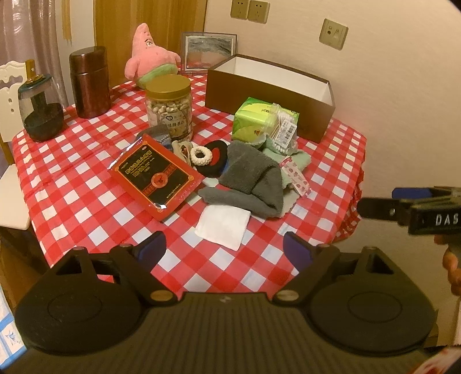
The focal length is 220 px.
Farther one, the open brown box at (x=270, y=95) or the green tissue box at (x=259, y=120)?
the open brown box

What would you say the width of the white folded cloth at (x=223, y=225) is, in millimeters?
Around 74 mm across.

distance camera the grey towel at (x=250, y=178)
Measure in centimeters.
I'd say 34.9 cm.

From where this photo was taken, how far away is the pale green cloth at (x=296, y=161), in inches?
15.7 in from the camera.

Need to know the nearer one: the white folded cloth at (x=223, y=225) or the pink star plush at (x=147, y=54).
The closer one is the white folded cloth.

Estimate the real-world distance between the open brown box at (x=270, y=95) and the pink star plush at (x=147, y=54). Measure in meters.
0.408 m

